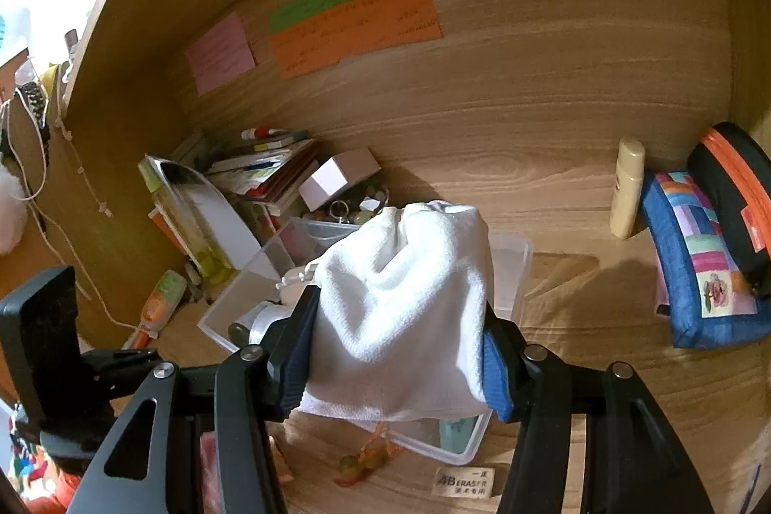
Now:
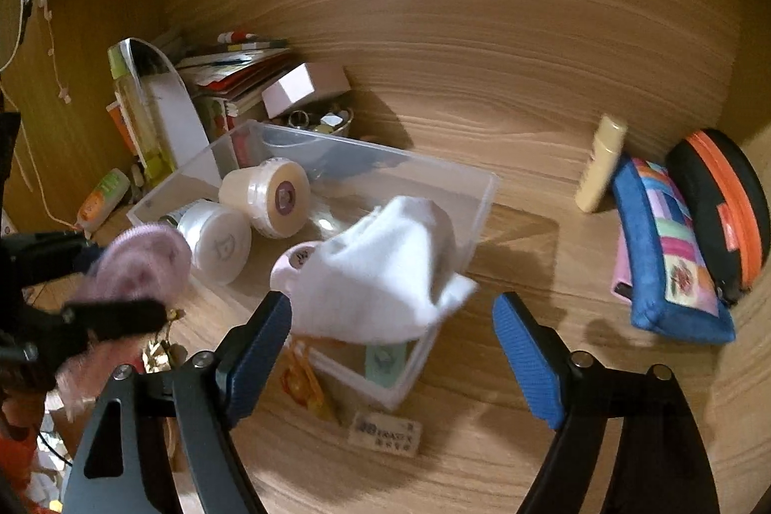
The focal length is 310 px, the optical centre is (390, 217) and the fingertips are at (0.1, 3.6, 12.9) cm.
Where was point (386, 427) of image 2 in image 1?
[464, 477]
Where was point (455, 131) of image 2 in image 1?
[486, 188]
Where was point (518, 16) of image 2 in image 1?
[518, 64]
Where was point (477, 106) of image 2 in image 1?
[500, 160]
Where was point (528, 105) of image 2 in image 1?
[547, 148]
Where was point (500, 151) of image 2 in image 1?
[531, 197]
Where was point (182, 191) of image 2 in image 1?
[246, 295]
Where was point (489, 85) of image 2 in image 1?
[507, 138]
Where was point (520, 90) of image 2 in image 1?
[537, 136]
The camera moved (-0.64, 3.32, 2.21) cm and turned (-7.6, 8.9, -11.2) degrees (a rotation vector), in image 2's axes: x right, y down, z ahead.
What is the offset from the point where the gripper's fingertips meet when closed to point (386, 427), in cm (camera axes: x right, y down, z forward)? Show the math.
Same point in image 1: (464, 477)
Lens distortion: too large to triangulate
Depth by eye ≈ 15.3 cm
Right of the camera ≈ -0.2 cm
Down from the camera ≈ 12.5 cm
Offset = (right, down, depth) - fingertips = (-0.2, 12.5, 15.3) - (0.1, 3.6, 12.9) = (-0.3, 8.9, 2.4) cm
Between the fingers? no
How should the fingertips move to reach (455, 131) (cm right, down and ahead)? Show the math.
Same point in image 1: (486, 188)
Lens distortion: too large to triangulate
Depth by eye ≈ 33.3 cm
Right of the camera ≈ 7.2 cm
Down from the camera ≈ -9.7 cm
Offset = (right, down, depth) - fingertips = (7.2, -9.7, 33.3) - (0.1, 3.6, 12.9) = (7.1, -13.3, 20.4) cm
Between the fingers? no
